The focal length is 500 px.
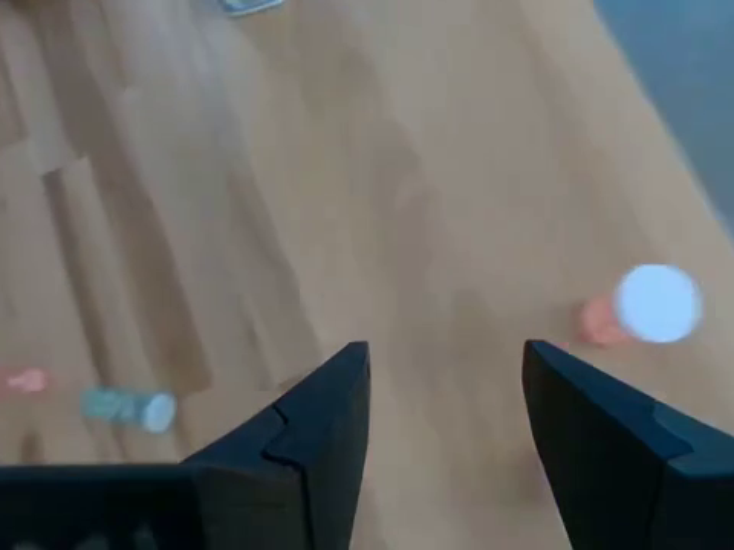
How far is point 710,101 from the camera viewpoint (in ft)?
3.92

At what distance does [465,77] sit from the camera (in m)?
0.25

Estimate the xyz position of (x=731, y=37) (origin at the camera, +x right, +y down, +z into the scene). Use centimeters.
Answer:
(96.3, -62.9, 121.8)

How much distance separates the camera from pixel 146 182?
431 millimetres

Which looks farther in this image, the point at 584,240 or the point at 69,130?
the point at 69,130

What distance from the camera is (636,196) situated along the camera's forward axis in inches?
8.80

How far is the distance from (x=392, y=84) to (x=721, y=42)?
143.2cm

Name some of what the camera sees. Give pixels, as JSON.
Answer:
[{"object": "pink label", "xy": [603, 321]}]

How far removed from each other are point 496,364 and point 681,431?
0.16 meters

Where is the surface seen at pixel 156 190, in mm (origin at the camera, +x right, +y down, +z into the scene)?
(-174, -71, 428)

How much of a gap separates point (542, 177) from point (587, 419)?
0.18 m

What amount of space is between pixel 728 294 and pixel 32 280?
1.604 ft

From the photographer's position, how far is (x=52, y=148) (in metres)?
0.45

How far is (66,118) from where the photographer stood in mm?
455

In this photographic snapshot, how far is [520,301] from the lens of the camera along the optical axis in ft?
0.73

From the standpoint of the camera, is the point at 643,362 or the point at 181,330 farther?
the point at 181,330

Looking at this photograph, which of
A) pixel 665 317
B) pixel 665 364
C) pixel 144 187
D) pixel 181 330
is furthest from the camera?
pixel 144 187

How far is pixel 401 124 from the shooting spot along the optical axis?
24.8 centimetres
